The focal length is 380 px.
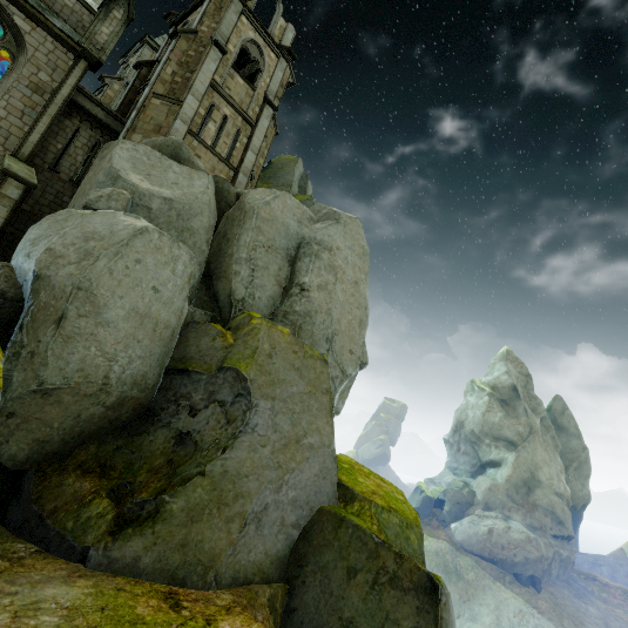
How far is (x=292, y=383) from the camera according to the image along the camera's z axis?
38.0 feet

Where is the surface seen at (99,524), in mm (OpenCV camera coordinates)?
(-4414, 4297, 8327)

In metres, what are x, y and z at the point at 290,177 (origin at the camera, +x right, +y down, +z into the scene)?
(-1.59, -9.51, 25.55)

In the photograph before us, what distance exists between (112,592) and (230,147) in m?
20.7

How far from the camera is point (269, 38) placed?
24662 mm

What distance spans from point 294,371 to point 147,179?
8.97 meters

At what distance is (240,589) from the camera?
8355 mm

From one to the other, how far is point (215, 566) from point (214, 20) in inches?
1021

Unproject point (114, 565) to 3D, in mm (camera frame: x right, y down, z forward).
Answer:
(-3869, 4858, 7898)

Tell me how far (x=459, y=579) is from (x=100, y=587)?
139 ft

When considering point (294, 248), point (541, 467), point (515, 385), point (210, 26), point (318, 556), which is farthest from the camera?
point (515, 385)

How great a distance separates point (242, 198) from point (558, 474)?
55.2 meters

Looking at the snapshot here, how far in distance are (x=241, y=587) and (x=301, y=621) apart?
154 centimetres

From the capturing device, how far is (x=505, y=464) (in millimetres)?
48873

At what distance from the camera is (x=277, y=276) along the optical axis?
53.6 feet

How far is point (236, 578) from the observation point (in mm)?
8509

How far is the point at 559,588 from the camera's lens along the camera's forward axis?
39.2 meters

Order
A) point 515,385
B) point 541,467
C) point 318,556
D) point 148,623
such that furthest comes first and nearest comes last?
point 515,385, point 541,467, point 318,556, point 148,623

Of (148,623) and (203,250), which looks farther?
(203,250)

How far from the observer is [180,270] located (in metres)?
11.2

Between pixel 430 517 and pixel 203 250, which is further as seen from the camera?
pixel 430 517

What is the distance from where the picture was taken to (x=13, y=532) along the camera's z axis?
8.59m

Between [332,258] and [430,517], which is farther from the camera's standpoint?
[430,517]
